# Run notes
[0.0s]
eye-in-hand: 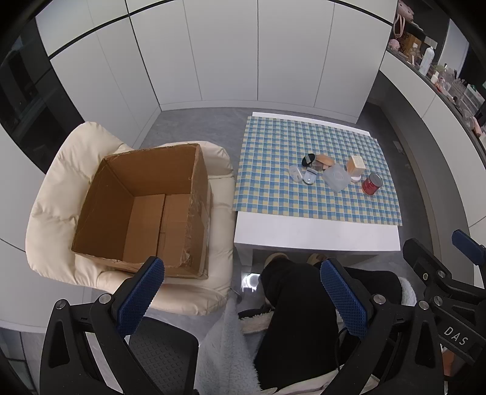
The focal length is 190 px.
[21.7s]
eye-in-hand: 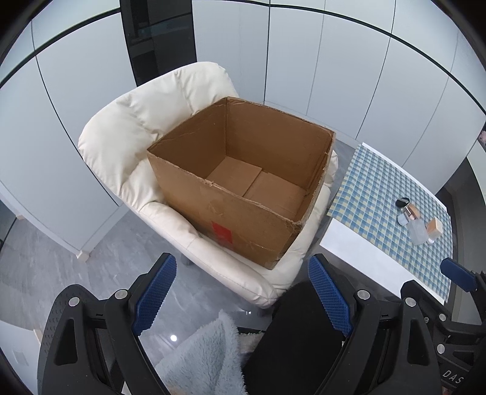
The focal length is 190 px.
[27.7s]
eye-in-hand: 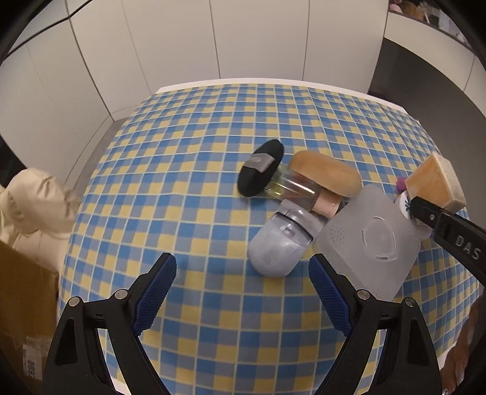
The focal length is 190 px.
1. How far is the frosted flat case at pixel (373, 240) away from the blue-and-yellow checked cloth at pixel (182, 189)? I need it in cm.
17.0 cm
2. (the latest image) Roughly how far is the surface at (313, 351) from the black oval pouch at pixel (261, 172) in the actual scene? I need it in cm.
13.6 cm
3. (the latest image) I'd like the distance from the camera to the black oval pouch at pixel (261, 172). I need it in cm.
12.4 cm
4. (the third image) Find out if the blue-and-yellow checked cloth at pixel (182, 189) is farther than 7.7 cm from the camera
yes
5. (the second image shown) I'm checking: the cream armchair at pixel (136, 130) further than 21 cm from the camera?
yes
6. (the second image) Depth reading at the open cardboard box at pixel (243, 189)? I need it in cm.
52.3 cm
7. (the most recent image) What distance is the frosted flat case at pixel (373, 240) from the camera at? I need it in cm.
11.2 cm
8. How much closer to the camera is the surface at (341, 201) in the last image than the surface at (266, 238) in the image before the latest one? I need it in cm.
16.4 cm
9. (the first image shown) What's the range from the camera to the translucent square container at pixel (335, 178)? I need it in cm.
52.7 cm
